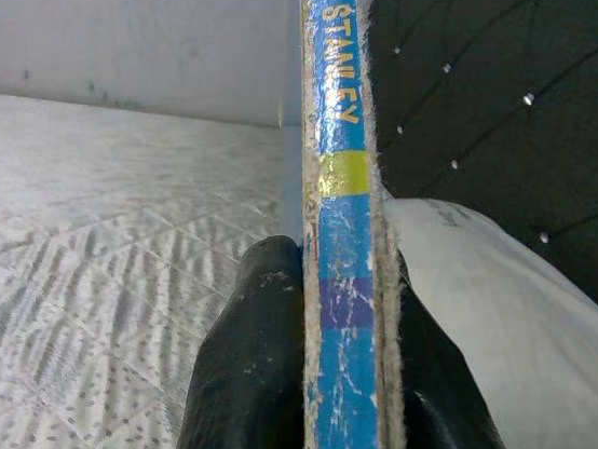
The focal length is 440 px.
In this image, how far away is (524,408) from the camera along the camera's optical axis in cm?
44.4

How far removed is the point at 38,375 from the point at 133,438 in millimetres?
146

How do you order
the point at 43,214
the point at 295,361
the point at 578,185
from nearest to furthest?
the point at 295,361 < the point at 578,185 < the point at 43,214

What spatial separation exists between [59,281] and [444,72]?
34.48 inches

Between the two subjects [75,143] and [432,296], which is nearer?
[432,296]

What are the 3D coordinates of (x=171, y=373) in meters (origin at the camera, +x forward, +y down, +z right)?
(0.551, 0.190, -0.162)

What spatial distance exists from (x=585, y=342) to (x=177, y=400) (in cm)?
47.7

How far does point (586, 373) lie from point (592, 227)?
0.27 meters

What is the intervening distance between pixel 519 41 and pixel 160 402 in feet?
2.74

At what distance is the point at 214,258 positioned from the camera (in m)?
0.79

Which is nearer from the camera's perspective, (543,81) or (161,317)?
(161,317)

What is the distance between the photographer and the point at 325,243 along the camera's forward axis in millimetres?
64

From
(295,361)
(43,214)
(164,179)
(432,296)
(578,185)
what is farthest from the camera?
(164,179)

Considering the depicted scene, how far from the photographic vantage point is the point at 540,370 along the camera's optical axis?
47.1 centimetres

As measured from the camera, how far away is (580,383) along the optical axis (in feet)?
1.51

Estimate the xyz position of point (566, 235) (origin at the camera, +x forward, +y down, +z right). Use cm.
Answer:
(68.7, 1.8, 41.2)

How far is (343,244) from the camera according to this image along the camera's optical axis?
6.3cm

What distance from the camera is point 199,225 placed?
0.88 meters

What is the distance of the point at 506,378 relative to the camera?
46.7 cm

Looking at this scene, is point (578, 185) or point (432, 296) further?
point (578, 185)

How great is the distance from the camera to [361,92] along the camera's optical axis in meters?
0.07

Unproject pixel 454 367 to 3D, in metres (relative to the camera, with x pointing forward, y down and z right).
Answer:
(0.067, 0.022, 0.024)
